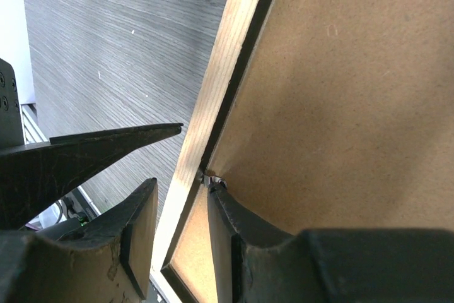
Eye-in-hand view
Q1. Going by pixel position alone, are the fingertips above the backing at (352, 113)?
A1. No.

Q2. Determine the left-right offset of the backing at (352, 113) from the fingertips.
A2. Around 5.9 cm to the right.

